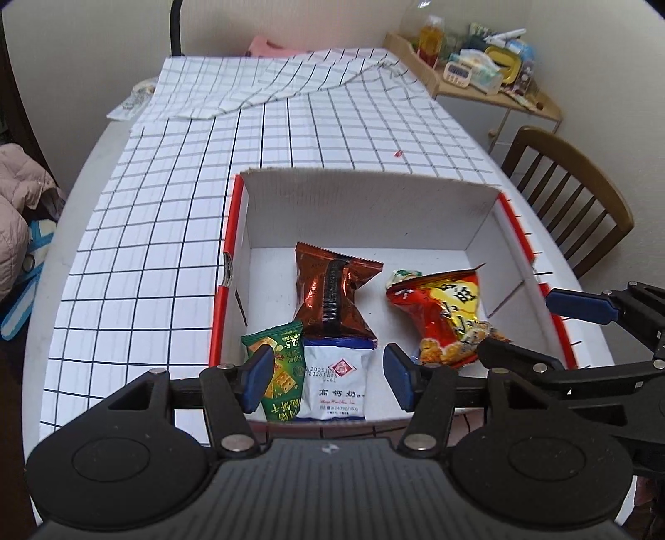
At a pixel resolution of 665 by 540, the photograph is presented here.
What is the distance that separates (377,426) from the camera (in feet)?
0.84

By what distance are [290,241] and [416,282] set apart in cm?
15.5

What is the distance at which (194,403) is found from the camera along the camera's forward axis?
0.09 metres

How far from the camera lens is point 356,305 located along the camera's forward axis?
32.6cm

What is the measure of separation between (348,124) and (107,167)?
453 mm

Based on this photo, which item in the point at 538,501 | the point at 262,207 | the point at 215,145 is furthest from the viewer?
the point at 215,145

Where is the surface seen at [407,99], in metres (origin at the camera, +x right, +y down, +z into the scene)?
(0.185, -0.421, 0.637)

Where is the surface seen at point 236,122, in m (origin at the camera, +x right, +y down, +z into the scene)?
(-0.173, -0.289, 0.514)

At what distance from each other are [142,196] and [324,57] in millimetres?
625

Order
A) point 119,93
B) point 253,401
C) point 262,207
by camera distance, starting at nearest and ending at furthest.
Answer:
point 253,401 < point 262,207 < point 119,93

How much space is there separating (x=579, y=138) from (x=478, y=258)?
0.93 metres

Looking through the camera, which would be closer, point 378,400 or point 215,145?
point 378,400

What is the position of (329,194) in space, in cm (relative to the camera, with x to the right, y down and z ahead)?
(0.0, -8.1, 30.0)

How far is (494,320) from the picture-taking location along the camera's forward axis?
1.036 ft

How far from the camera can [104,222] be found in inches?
13.98

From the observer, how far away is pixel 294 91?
60.6 centimetres

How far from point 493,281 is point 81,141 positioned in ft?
4.07

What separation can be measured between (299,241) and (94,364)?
0.861 feet

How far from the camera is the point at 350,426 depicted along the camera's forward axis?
24.7cm

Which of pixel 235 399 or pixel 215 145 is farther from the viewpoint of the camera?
pixel 215 145

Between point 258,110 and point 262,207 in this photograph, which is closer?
point 262,207

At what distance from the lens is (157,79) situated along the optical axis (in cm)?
62.5

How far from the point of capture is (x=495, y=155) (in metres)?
0.89
